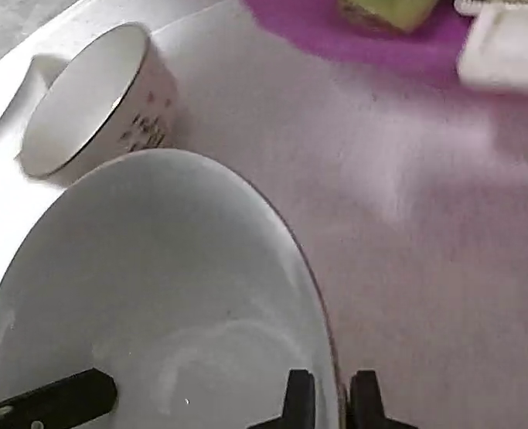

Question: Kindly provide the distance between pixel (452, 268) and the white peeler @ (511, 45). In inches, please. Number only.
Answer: 4.0

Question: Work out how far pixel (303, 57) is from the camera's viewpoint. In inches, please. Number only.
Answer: 10.8

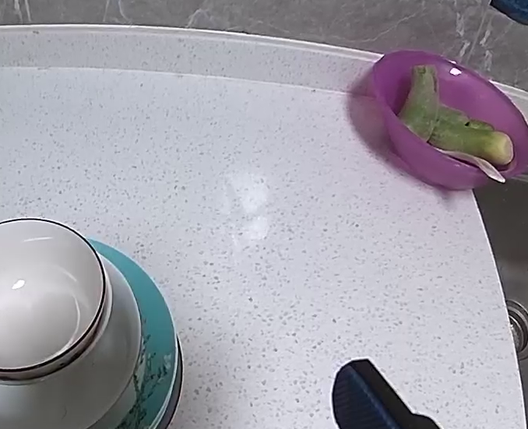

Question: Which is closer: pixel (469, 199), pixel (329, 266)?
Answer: pixel (329, 266)

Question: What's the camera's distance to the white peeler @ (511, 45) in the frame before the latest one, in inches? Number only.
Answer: 3.7

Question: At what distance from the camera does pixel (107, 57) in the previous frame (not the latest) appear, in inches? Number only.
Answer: 11.9

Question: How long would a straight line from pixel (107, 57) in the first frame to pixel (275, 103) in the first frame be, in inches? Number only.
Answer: 5.0

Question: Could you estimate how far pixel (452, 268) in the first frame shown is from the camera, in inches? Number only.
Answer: 6.8

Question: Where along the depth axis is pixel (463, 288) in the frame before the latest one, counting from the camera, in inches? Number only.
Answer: 6.6

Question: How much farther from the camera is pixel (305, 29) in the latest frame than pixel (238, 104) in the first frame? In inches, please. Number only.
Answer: 11.7

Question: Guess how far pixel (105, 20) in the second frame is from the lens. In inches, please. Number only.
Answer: 21.8

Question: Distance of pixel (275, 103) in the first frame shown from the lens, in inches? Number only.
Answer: 10.6

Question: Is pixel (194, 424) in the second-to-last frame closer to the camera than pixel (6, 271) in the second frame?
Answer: Yep

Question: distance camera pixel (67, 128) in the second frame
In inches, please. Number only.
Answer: 20.2

